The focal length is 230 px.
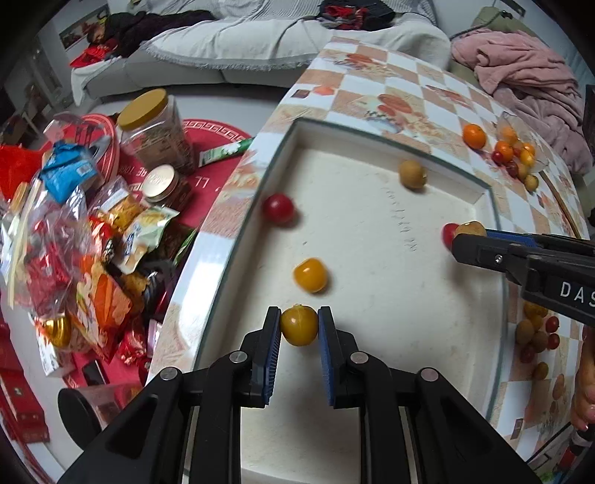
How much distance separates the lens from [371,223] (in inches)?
6.99

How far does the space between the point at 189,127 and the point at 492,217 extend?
2.146ft

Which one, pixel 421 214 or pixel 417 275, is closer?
pixel 417 275

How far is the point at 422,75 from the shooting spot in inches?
12.07

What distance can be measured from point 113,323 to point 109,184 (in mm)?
297

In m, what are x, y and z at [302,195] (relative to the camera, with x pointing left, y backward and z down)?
(-0.002, -0.186, -0.048)

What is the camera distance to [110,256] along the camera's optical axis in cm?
25.6

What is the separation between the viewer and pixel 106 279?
0.220 metres

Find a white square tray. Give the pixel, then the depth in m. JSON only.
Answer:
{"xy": [479, 190], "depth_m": 0.175}

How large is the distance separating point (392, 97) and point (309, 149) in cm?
18.9

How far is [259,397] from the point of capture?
0.217ft

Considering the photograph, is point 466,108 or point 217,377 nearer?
point 217,377

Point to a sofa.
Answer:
(242,44)

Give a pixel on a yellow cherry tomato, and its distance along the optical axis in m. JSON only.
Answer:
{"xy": [298, 325], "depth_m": 0.110}

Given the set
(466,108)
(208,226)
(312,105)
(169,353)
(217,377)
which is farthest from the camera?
(466,108)

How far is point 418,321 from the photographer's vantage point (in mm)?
150

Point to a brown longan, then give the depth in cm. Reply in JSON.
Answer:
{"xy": [469, 228], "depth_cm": 12.5}

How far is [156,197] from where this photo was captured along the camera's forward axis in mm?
336

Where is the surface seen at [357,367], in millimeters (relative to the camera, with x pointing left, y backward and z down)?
(-21, -73, 40)

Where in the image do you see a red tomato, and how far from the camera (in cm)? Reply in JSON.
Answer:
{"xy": [278, 208], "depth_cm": 16.0}

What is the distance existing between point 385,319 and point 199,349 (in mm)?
123

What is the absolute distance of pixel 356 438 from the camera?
11.9 cm
